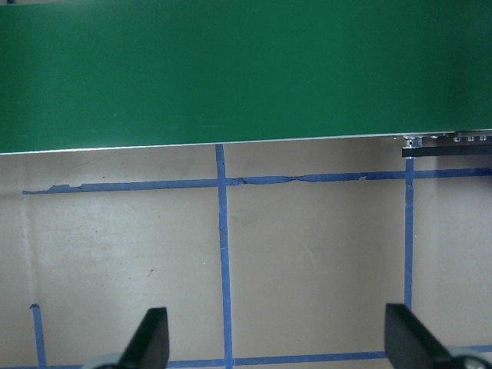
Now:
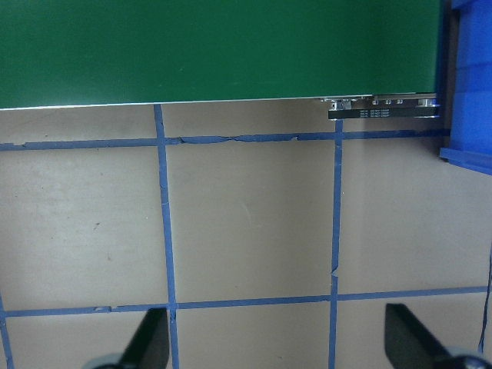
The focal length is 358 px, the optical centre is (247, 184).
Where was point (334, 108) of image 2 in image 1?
[410, 146]
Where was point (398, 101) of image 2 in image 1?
[481, 138]
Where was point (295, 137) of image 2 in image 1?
[363, 176]
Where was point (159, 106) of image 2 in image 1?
[221, 146]
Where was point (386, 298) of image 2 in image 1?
hidden
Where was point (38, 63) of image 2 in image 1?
[108, 103]
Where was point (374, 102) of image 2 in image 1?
[456, 139]
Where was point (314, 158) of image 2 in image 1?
[383, 199]
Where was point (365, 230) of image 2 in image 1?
[440, 277]
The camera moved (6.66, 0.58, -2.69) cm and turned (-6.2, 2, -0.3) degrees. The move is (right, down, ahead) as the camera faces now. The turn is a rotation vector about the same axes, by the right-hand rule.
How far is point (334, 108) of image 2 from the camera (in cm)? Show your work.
Same point in image 1: (410, 146)
Lens distortion: small
With the camera's turn undone = (410, 146) rotated by (6.2, -2, 0.3) degrees = (398, 108)
Shift in x = 398 - 334 = 64 px
Pixels from centre = 398 - 247 = 151 px
Depth = (focal length * move right - pixels from centre * move ahead) / shift = (358 * 6.66 - 151 * (-2.69)) / 64 = (2384.28 - (-406.19)) / 64 = 2790.47 / 64 = 43.6 cm
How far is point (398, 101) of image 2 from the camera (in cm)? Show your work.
Same point in image 1: (481, 138)
Lens distortion: small
With the camera's turn undone = (481, 138) rotated by (6.2, -2, 0.3) degrees = (468, 101)
Shift in x = 468 - 398 = 70 px
Pixels from centre = 468 - 247 = 221 px
Depth = (focal length * move right - pixels from centre * move ahead) / shift = (358 * 6.66 - 221 * (-2.69)) / 70 = (2384.28 - (-594.49)) / 70 = 2978.77 / 70 = 42.6 cm
